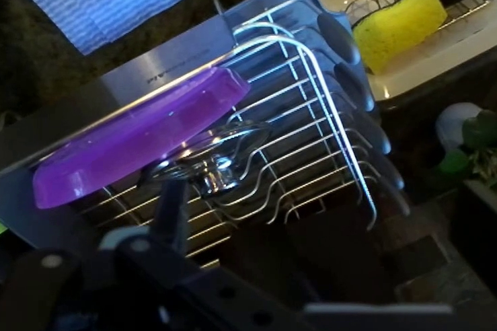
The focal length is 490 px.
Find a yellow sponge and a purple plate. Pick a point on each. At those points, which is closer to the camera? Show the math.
Yellow sponge: pixel (399, 25), depth ≈ 61.3 cm
Purple plate: pixel (124, 143), depth ≈ 30.3 cm
Depths: 30.3 < 61.3
Closer to the camera: purple plate
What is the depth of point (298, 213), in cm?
64.4
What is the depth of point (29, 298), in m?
0.096
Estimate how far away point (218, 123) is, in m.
0.487
